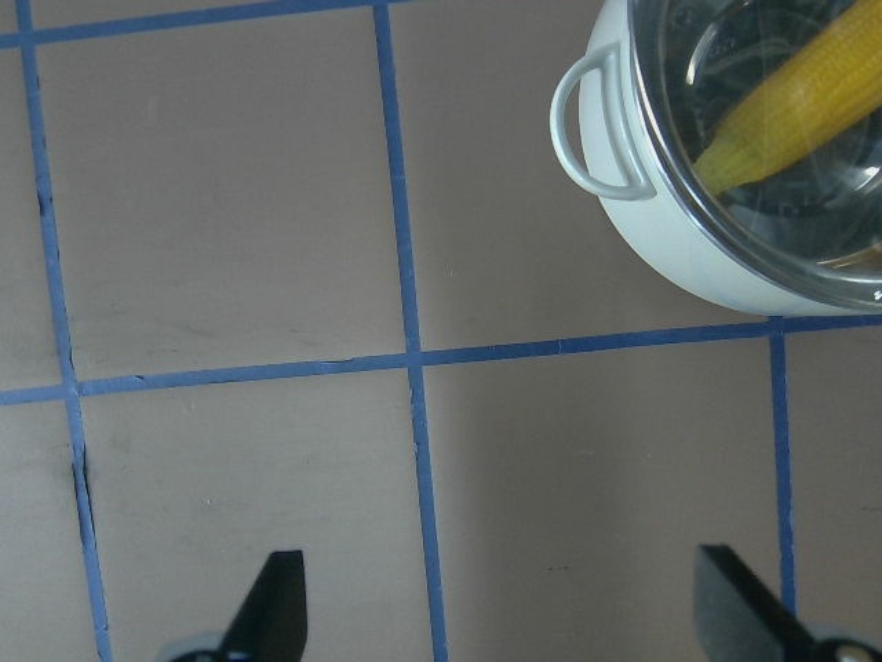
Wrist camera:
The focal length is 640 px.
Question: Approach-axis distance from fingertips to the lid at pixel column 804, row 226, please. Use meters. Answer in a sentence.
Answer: Counting only the direction the gripper points, the lid at pixel column 804, row 226 is ahead of the jaw tips by 0.219 m.

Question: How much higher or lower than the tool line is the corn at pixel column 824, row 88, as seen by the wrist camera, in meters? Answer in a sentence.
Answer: The gripper-frame vertical offset from the gripper line to the corn at pixel column 824, row 88 comes out to 0.165 m up.

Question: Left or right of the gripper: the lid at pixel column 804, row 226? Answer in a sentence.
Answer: Horizontally, the lid at pixel column 804, row 226 is offset from the gripper to the right.

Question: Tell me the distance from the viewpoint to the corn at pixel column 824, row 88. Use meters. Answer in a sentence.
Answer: The camera sees the corn at pixel column 824, row 88 at a depth of 0.326 m.

